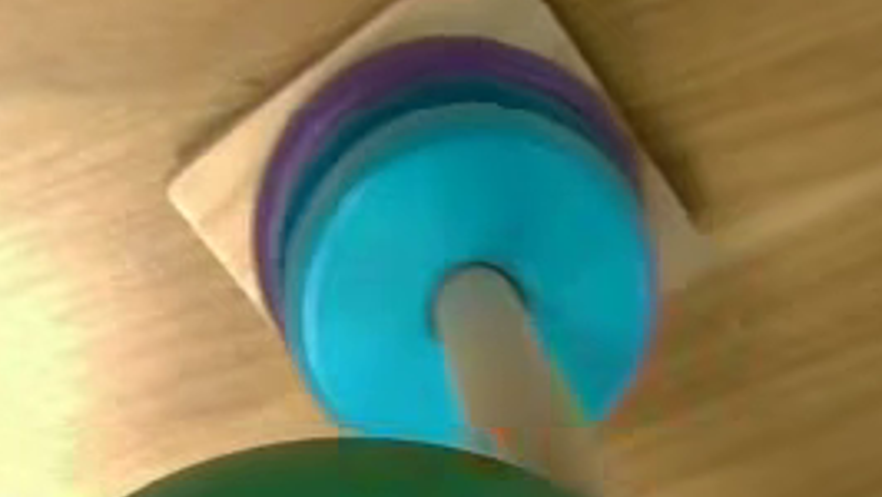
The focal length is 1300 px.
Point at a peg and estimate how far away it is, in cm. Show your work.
Location: (512, 362)
Endpoints: (466, 417), (559, 374)
Span in the image = √((559 − 466)² + (417 − 374)²) = 102 px
Actual span ≈ 1.4 cm
Distance = focal length × actual span / span in the image = 1300 × 1.4 / 102 = 17.8 cm
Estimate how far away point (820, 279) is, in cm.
29.8
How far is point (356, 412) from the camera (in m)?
0.219
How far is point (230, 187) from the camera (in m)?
0.265
